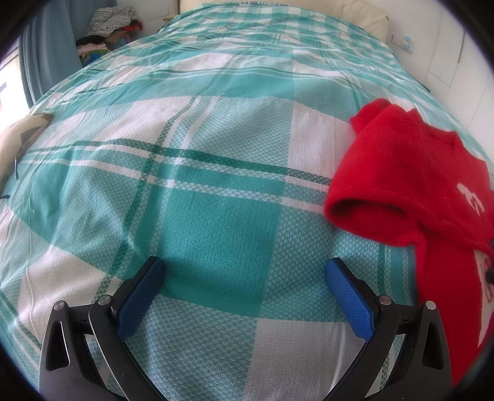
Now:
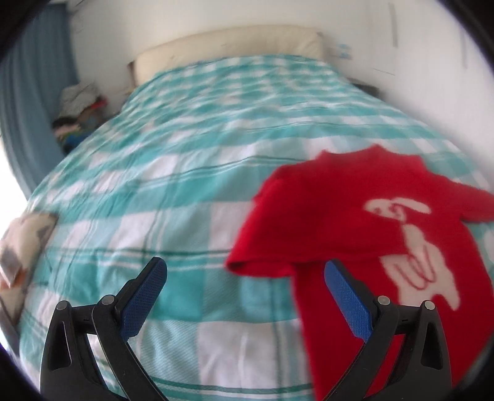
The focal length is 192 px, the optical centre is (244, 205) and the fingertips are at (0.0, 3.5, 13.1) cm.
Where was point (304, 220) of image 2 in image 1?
[425, 169]
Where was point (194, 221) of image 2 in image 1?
[262, 116]
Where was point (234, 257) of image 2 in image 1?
[348, 188]
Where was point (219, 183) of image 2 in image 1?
[300, 85]
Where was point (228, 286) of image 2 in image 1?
[319, 250]
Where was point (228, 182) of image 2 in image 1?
[313, 88]
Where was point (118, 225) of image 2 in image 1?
[123, 112]
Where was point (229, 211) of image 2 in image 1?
[317, 121]
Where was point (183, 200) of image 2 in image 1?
[242, 92]
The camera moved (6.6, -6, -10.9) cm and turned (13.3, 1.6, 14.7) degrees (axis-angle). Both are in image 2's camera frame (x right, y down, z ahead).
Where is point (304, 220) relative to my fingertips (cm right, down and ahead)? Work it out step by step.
Same point in image 1: (425, 169)
Lens distortion: too large to triangulate
Depth by eye ≈ 22.6 cm
Right of the camera ≈ 7.4 cm
Down from the camera ≈ 1.8 cm
Offset = (right, down, depth) - fingertips = (7.4, 1.8, 22.6) - (0.0, 3.5, 13.1) = (7.4, -1.7, 9.5) cm
Would closing now pinch that exact spot? no
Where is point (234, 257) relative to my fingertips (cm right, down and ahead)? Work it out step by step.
Same point in image 1: (348, 188)
Lens distortion: large, but it has little effect on this depth
Corrected for the turn = (348, 188) rotated by (-13.3, -1.6, -14.7) degrees = (338, 207)
Parallax in x = 338 - 234 = 104 px
Pixels from centre = 338 - 244 = 94 px
Depth = (focal length · move right - pixels from centre · move ahead) / parallax = (192 · 6.6 - 94 · (-10.9)) / 104 = (1267.2 - (-1024.6)) / 104 = 2291.8 / 104 = 22.0 cm
Right of the camera = (x - centre x) · depth / focal length = (234 - 244) · 22.0 / 192 = -1.1 cm
Down from the camera = (y - centre y) · depth / focal length = (257 - 205) · 22.0 / 192 = 6.0 cm
Offset = (right, down, depth) - fingertips = (-1.1, 6.0, 22.0) - (0.0, 3.5, 13.1) = (-1.1, 2.5, 8.9) cm
Would closing now pinch that exact spot? no
